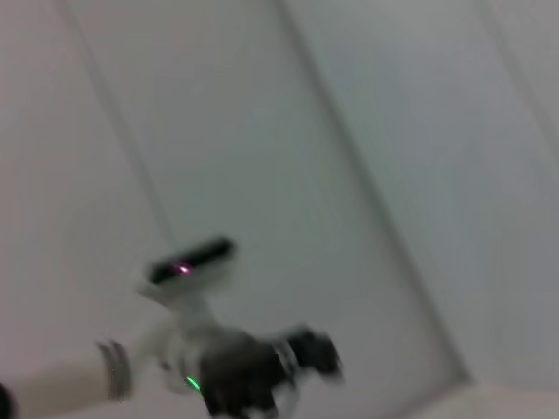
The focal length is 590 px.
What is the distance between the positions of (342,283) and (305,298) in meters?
0.08

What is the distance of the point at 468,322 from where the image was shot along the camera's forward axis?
931mm

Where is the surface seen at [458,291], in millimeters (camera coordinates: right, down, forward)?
(281, 129, 928)

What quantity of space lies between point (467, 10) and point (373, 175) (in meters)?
0.36

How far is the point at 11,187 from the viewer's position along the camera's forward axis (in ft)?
3.17

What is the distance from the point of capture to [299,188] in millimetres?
1110

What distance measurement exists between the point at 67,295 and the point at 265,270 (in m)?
0.34

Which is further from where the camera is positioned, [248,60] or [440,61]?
[248,60]

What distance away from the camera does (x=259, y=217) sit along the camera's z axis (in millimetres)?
1085

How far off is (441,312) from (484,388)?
133 millimetres

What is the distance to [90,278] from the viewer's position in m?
0.98

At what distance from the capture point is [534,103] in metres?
0.68

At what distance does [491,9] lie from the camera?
2.262ft

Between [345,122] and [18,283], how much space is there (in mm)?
600

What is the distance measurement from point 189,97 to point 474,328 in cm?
63.2

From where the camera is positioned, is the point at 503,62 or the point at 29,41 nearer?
the point at 503,62

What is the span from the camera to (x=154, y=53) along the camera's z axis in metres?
1.08

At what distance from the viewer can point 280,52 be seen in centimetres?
116.0

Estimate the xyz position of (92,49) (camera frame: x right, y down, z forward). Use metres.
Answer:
(-0.328, -0.281, 1.046)

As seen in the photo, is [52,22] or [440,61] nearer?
[440,61]

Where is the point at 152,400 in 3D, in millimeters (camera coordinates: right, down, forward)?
(-205, 309, 957)
